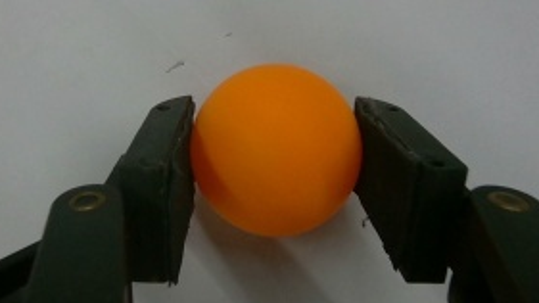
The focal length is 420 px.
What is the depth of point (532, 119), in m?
0.126
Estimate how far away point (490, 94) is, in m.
0.128
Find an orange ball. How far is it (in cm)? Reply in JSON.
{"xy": [275, 133], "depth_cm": 7.6}
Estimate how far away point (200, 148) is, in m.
0.082
